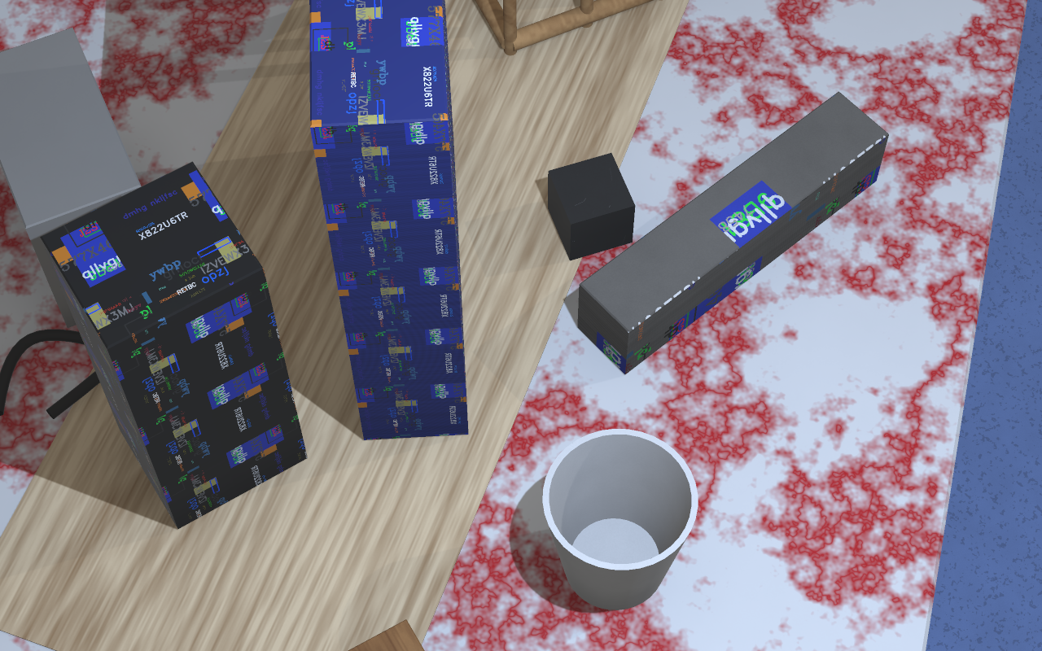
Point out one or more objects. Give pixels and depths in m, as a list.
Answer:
- box (730, 232): 0.999 m

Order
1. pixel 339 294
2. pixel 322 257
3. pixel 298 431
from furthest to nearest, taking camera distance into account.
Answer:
pixel 322 257, pixel 298 431, pixel 339 294

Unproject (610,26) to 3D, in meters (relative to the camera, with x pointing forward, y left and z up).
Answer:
(1.126, -0.052, 0.176)

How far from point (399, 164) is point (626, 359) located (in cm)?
25.4

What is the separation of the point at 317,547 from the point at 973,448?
2.820 ft

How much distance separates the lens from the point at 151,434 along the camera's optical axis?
879 mm

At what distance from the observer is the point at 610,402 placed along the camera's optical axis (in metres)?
1.00

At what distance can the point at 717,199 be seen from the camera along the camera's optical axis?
1010 millimetres

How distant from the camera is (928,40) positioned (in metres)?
1.12

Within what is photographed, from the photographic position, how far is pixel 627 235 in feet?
3.42

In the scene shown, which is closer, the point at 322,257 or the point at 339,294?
the point at 339,294

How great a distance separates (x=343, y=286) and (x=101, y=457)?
206 millimetres

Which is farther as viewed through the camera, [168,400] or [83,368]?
[83,368]

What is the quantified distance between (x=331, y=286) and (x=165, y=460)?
0.17m

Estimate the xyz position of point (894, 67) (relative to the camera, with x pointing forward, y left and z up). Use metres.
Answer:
(1.111, -0.217, 0.150)

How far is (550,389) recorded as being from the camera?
1.01m

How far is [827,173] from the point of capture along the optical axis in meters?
1.02

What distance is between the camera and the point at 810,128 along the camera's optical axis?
1.03m
